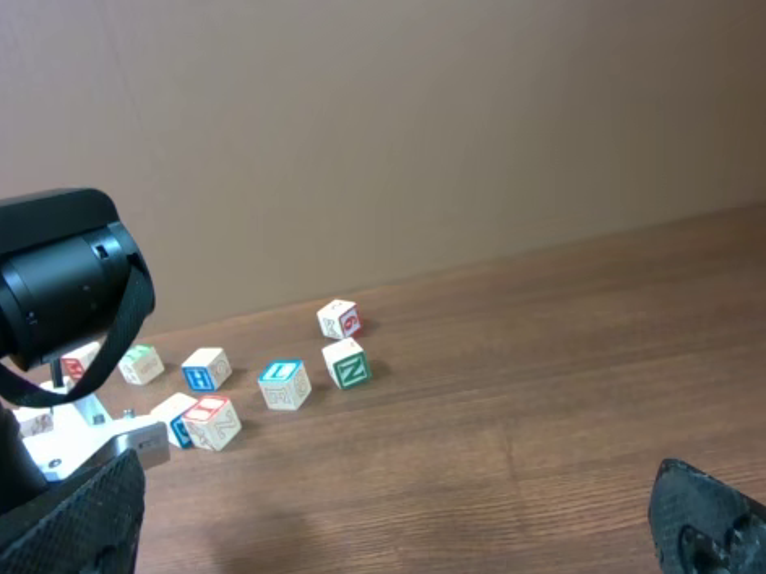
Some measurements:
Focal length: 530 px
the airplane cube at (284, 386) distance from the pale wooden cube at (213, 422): 6.1 cm
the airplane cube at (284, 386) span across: 3.9 cm
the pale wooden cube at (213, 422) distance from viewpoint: 41.1 cm
